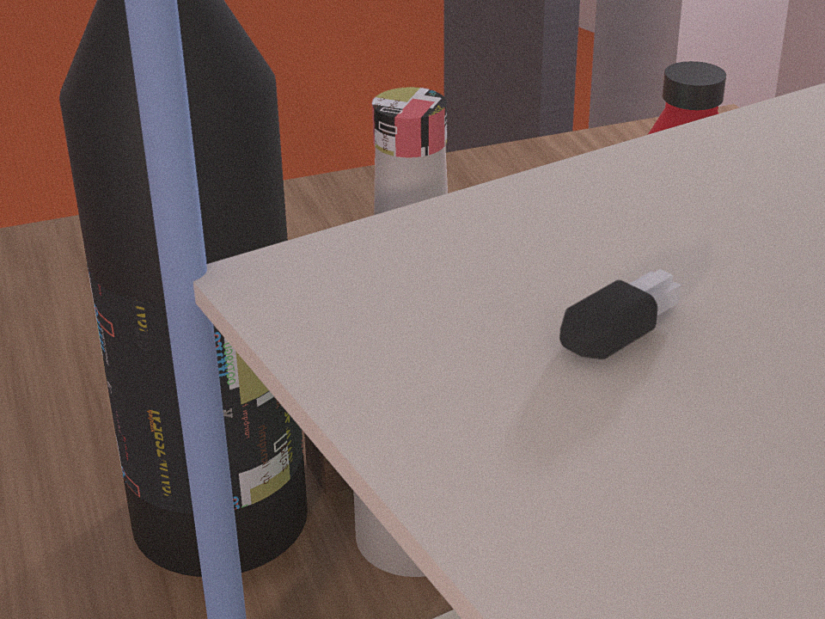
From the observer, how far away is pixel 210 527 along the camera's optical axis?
0.505 metres

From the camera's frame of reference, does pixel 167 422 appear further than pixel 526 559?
Yes

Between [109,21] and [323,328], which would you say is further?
[109,21]

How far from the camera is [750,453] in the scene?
1.209 ft

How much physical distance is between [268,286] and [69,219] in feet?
1.757

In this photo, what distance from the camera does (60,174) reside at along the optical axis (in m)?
2.942

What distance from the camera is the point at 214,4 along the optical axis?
0.529 meters

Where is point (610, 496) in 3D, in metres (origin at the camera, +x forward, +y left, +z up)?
(0.355, -0.052, -0.049)

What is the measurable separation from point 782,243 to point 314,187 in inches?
21.79

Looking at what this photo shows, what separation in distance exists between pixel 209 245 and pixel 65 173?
2506 mm

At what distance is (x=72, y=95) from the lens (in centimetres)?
53.3

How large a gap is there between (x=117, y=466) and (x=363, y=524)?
5.97 inches

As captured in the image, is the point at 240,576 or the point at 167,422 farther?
the point at 167,422

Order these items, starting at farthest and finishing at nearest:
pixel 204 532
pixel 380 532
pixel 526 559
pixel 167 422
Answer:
pixel 380 532
pixel 167 422
pixel 204 532
pixel 526 559

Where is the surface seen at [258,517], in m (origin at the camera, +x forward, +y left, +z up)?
(0.635, 0.072, -0.097)

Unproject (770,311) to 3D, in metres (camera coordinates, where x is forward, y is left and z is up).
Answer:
(0.427, -0.113, -0.001)

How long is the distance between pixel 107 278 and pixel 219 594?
141 millimetres

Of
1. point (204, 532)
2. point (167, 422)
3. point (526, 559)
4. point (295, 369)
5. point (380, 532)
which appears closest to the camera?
point (526, 559)

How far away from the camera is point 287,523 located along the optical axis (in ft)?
2.144

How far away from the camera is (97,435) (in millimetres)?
738

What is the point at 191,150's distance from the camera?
0.426m

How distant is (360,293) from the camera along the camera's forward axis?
1.441 ft
